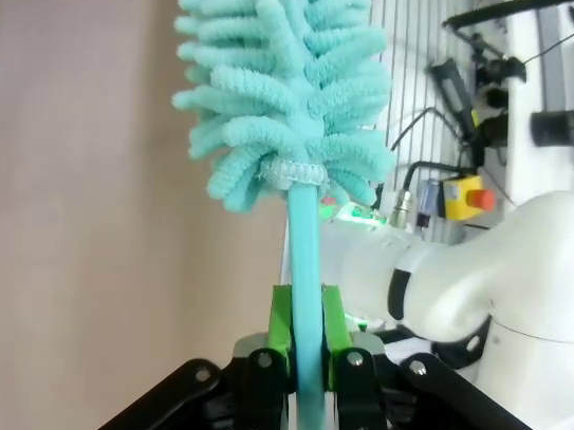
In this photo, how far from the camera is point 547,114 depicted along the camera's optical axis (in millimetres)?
660

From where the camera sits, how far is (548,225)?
0.267 metres

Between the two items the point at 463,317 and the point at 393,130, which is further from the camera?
the point at 393,130

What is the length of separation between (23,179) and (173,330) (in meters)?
0.189

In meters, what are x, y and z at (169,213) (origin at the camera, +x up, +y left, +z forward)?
(0.001, 0.102, 0.324)

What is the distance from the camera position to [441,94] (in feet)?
2.215

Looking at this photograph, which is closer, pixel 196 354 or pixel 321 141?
pixel 321 141

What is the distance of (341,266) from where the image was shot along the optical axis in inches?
19.42

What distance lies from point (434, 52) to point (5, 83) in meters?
0.700

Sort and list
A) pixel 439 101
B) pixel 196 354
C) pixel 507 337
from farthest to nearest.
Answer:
1. pixel 439 101
2. pixel 196 354
3. pixel 507 337

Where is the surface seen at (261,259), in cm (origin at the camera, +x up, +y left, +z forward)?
(-4.3, 2.5, 37.3)

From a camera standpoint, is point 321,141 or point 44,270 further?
point 44,270

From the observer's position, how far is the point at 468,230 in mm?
715

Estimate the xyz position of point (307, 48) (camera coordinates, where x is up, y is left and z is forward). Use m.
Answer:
(0.055, -0.006, 0.118)

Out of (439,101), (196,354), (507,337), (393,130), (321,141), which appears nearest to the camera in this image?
(321,141)

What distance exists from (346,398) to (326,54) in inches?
4.04

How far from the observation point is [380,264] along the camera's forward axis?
1.462ft

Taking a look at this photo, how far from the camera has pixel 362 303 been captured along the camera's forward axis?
1.524 feet

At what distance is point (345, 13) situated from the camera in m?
0.119

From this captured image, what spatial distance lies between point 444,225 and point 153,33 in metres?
0.609

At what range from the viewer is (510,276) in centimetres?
29.6

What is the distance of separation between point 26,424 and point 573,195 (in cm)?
54.0

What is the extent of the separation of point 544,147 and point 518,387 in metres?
0.644
